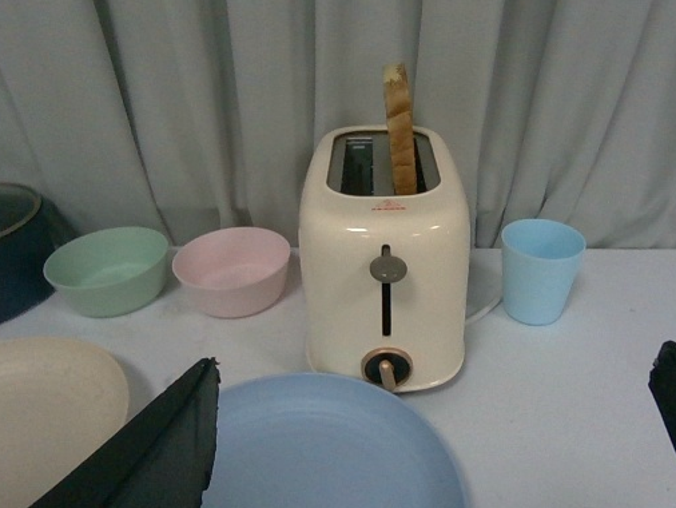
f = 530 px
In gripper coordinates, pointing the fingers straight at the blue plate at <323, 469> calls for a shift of 0.041 m to the left and 0.253 m down.
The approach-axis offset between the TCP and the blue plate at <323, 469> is 0.164 m.
